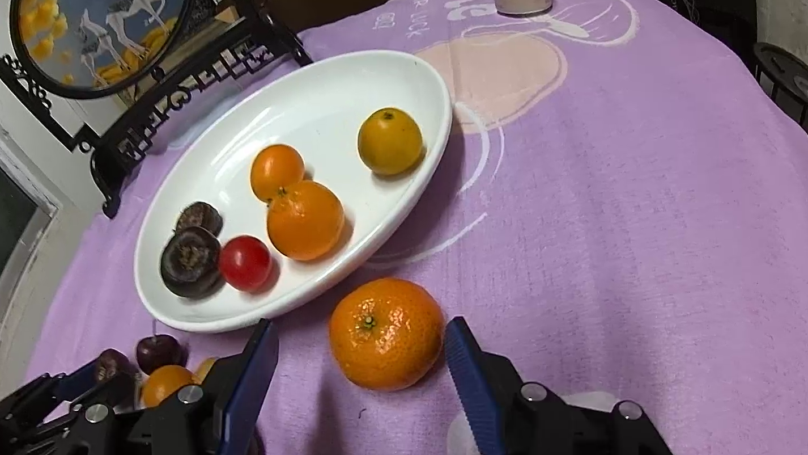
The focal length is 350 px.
Find the true width of the yellow fruit near x=389, y=143. (Unit: cm)

roughly 3.7 centimeters

Give the depth of the yellow fruit near x=389, y=143 relative to the camera. (Unit: cm)

roughly 18.2 centimeters

i need the depth for the dark round fruit near x=191, y=274
(Unit: cm)

roughly 19.2 centimeters

